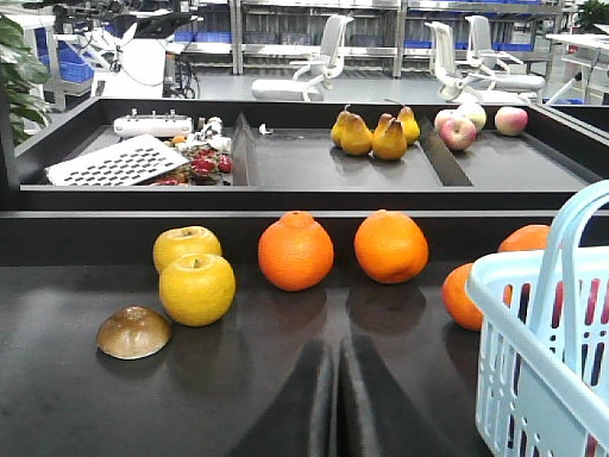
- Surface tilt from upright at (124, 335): 60 degrees
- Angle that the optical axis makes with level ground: 23 degrees
